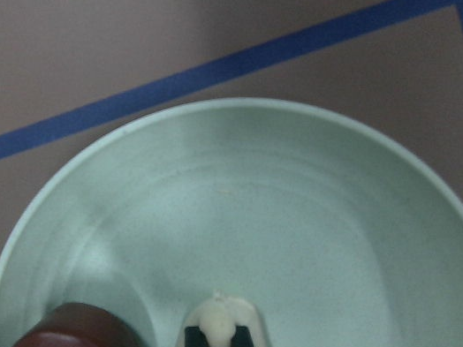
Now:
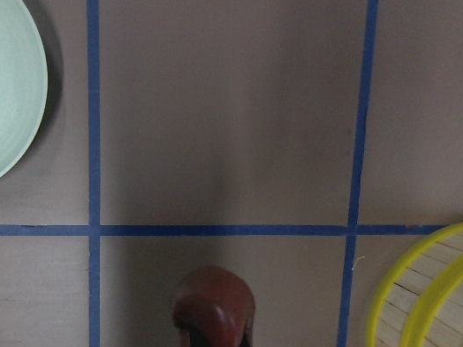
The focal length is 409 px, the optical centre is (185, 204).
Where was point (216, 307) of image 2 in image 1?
moved
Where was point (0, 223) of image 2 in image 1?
out of view
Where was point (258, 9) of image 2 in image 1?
out of view
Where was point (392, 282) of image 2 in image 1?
out of view
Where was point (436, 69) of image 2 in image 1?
out of view
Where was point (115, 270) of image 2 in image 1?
out of view
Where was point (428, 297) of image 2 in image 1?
out of view
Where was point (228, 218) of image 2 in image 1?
out of view
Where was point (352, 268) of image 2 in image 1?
out of view
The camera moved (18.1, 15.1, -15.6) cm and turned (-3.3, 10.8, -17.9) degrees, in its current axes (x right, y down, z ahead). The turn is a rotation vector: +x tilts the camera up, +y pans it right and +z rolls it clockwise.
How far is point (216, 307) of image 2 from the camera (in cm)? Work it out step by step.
In image 1: it moved, so can't triangulate
Estimated depth ≈ 13.6 cm
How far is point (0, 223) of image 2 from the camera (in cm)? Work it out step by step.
In image 1: out of view, so can't triangulate
Estimated depth ≈ 35.9 cm
